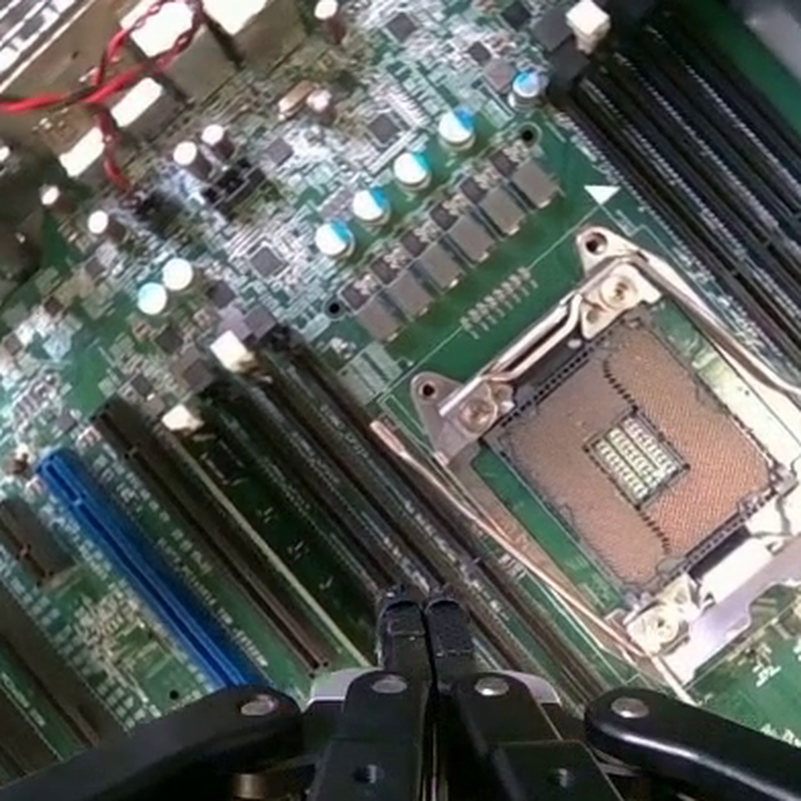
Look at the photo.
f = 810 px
The chip socket at (624, 440) measures 5.9 centimetres across.
The distance of the motherboard at (501, 295) from the chip socket at (624, 440) is about 4.8 centimetres.
Looking through the camera, the chip socket at (624, 440) is about 20.3 centimetres away.
